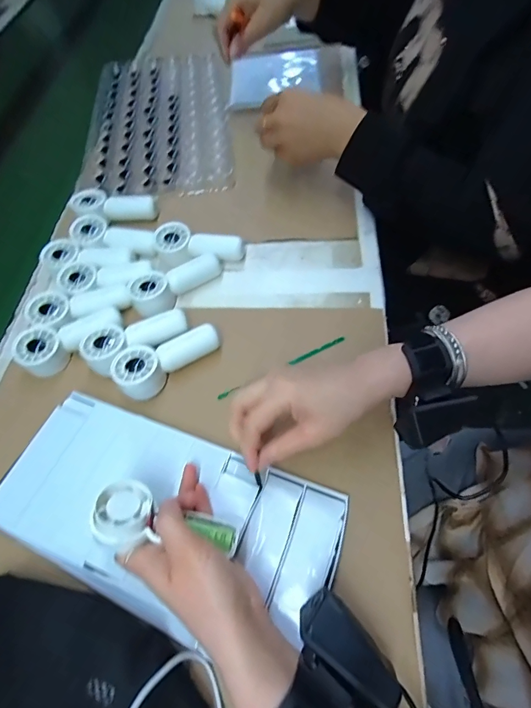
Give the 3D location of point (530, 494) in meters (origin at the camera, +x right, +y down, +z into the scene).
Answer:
(0.267, 0.142, 0.386)

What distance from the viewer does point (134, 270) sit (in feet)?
1.50

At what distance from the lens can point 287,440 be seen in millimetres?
304

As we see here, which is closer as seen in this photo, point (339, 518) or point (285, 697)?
point (285, 697)

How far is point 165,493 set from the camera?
0.34m

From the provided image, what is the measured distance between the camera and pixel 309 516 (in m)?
0.32

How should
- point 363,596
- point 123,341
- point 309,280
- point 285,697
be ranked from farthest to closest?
point 309,280 → point 123,341 → point 363,596 → point 285,697

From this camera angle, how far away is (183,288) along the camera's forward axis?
1.510 feet

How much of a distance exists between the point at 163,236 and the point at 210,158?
7.49 inches

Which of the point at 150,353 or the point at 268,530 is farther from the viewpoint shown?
the point at 150,353

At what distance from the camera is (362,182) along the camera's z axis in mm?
475

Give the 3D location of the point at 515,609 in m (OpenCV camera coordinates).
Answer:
(0.208, 0.213, 0.319)

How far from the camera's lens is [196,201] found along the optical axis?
558 millimetres

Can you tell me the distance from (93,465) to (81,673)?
0.495 feet

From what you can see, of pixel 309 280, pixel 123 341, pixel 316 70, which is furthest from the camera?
pixel 316 70

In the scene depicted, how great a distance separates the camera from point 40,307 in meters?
0.43

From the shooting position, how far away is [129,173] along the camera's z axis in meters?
0.58

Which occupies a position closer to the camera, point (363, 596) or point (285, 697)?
point (285, 697)

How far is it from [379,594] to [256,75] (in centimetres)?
82.9

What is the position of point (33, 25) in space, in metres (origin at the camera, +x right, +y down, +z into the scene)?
(-0.694, -0.983, 1.144)

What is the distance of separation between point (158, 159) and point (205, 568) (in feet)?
1.88

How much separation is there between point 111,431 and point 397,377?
0.883ft

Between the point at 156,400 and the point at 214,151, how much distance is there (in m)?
0.41
